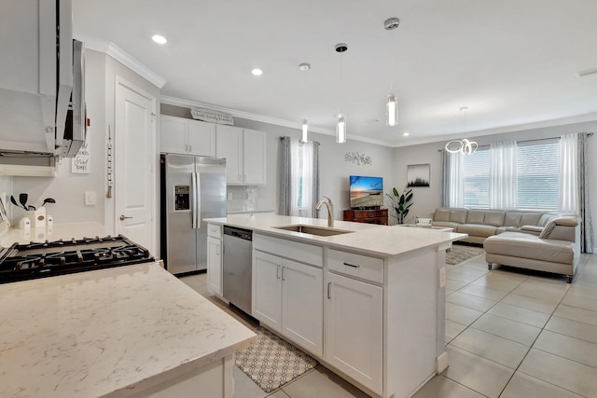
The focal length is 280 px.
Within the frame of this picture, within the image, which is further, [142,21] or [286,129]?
[286,129]

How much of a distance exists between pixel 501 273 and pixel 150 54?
5.30 meters

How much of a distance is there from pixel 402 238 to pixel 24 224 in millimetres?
2770

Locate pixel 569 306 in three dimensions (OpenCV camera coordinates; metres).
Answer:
(2.81, 1.11, 2.88)

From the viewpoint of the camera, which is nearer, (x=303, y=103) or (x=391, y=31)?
(x=391, y=31)

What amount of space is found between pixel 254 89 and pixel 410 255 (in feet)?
10.4

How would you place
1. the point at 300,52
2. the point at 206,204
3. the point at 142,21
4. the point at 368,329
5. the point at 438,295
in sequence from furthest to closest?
1. the point at 206,204
2. the point at 300,52
3. the point at 142,21
4. the point at 438,295
5. the point at 368,329

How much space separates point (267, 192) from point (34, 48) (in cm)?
489

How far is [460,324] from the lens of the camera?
2521 mm

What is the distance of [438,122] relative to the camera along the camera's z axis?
5.76 metres

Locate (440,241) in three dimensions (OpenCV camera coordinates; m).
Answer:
(0.90, 0.27, 1.76)

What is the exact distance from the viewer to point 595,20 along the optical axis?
230cm

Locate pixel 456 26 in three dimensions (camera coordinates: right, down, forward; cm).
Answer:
(136, -148, 239)

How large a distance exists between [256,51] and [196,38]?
1.89 feet

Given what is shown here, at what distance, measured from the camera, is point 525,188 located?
19.6 feet

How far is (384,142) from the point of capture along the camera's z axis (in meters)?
7.93

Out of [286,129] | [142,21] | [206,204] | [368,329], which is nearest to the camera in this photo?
[368,329]

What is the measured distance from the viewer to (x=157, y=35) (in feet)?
8.38

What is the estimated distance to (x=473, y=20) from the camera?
2303 mm

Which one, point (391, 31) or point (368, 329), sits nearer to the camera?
point (368, 329)

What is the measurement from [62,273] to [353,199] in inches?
243

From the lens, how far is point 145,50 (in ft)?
9.29

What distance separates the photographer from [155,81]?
11.3ft
